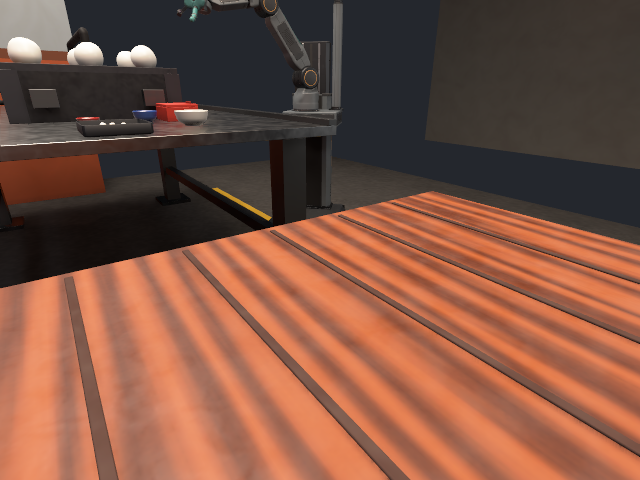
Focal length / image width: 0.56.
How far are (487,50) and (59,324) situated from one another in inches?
303.19

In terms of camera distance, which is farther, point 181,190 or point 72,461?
point 181,190

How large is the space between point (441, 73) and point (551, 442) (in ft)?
26.752

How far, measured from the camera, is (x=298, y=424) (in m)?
0.275

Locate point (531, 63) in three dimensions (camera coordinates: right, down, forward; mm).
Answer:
(3421, -2855, 5973)

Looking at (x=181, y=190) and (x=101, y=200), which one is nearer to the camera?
(x=101, y=200)

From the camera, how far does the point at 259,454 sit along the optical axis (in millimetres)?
252

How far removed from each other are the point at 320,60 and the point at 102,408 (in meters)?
2.237

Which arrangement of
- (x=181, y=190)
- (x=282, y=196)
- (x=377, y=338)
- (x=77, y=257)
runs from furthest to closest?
(x=181, y=190) → (x=77, y=257) → (x=282, y=196) → (x=377, y=338)

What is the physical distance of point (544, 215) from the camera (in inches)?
126.89

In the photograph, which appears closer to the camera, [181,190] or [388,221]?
[388,221]

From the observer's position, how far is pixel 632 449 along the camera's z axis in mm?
255

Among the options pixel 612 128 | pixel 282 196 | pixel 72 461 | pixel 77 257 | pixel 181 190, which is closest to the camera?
pixel 72 461

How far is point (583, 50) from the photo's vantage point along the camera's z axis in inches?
211.97

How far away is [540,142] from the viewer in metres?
6.120

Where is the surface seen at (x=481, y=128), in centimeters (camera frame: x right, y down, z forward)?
(301.3, -208.0, 688.8)

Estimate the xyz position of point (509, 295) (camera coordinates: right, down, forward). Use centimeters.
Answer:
(23.1, 6.8, 44.9)

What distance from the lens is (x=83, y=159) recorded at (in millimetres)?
3614

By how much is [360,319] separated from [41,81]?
5.765 feet

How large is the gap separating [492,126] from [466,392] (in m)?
7.412

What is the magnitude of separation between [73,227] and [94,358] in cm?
305.0

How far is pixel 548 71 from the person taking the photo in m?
5.803

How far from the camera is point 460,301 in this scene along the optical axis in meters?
0.436
